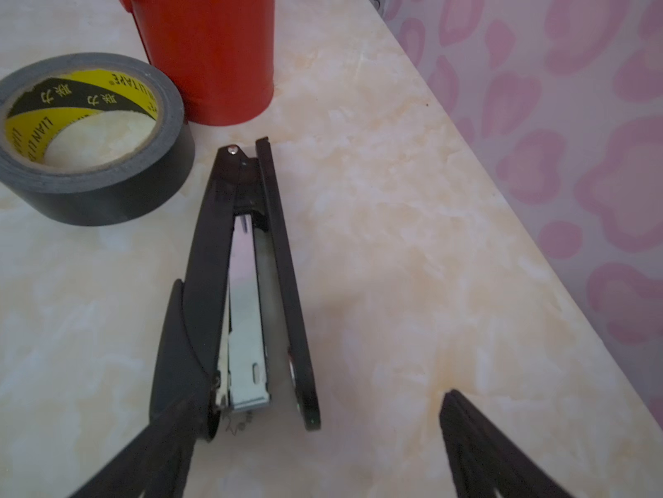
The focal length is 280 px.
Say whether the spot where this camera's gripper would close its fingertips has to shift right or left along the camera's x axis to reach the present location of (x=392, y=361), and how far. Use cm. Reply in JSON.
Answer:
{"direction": "right", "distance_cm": 4.0}

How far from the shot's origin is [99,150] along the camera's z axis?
0.18 m

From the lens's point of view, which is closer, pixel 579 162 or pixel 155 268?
pixel 155 268

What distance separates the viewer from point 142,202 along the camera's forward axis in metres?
0.16

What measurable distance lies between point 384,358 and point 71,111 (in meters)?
0.25

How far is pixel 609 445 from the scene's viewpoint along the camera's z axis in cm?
17.2

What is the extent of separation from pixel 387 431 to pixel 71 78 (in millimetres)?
273

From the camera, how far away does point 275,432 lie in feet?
0.45

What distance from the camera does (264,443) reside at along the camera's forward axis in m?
0.13

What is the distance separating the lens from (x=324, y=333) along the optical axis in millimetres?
161

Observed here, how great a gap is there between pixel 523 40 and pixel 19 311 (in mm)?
412

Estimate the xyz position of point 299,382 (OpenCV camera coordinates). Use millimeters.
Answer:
(-14, 53, 117)

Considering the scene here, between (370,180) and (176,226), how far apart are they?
0.14m

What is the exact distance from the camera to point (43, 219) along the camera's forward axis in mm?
154

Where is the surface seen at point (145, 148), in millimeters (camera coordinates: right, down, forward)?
(-105, -52, 151)

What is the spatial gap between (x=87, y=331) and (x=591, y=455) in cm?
28.4

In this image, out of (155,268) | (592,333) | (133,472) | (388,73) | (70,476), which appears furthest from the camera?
(388,73)

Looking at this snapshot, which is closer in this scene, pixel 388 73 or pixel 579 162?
pixel 579 162

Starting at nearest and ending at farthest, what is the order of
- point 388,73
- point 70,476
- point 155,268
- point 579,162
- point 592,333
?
point 70,476 < point 155,268 < point 592,333 < point 579,162 < point 388,73

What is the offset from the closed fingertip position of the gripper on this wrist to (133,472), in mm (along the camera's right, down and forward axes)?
(-40, -3, -34)

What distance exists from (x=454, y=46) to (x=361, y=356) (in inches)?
13.15

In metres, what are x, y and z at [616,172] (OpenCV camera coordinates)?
(0.213, -0.054, 0.223)

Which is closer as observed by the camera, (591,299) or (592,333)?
(592,333)

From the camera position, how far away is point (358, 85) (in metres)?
0.27

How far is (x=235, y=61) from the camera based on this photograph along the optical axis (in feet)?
0.58

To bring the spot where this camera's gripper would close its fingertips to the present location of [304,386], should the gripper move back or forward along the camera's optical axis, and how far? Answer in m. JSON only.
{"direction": "forward", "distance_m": 0.022}

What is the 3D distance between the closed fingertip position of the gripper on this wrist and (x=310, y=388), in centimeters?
2.2
